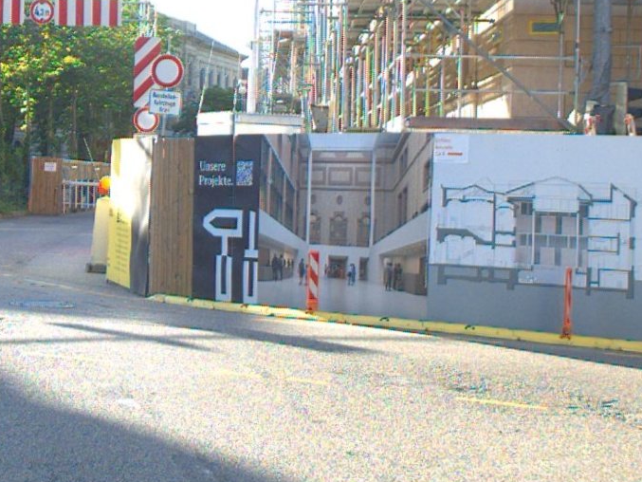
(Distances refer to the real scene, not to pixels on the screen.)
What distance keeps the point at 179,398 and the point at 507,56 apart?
1583 centimetres

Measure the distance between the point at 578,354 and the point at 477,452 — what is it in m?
5.41

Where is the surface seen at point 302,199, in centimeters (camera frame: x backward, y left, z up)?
(-1805, 22, 46)

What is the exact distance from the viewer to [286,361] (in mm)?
12872

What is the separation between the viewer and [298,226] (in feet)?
59.2

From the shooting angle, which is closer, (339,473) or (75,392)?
(339,473)

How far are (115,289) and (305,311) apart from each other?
11.3 feet

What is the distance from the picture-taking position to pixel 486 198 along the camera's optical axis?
1665cm

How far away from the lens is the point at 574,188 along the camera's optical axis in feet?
53.1

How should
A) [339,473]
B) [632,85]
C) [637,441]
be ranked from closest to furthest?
[339,473] < [637,441] < [632,85]

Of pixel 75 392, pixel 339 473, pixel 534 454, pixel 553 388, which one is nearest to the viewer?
pixel 339 473

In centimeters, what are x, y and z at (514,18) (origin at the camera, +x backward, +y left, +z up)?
(-2489, -305, 338)

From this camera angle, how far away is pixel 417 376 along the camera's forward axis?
12.4 meters

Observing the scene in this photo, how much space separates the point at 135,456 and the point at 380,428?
2086mm

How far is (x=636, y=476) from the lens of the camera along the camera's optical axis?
8.77 m

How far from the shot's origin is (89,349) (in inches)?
530

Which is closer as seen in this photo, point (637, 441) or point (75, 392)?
point (637, 441)

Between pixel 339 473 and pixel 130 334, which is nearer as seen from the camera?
pixel 339 473

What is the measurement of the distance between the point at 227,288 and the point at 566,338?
15.7 ft

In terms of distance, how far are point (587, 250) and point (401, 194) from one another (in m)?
2.17

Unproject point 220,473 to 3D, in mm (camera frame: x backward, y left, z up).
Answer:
(-8025, 527, -1155)

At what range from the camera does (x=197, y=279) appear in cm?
1936

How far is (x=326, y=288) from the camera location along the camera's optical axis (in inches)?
687
